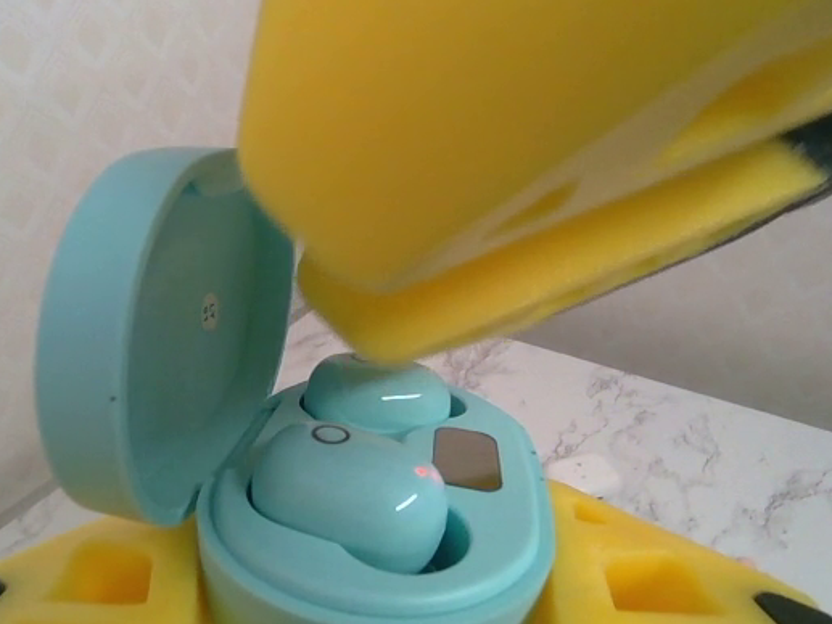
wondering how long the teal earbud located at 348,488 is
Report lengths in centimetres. Estimated 2.1 centimetres.
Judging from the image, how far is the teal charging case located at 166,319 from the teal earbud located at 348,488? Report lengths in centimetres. My estimate is 3.2 centimetres.
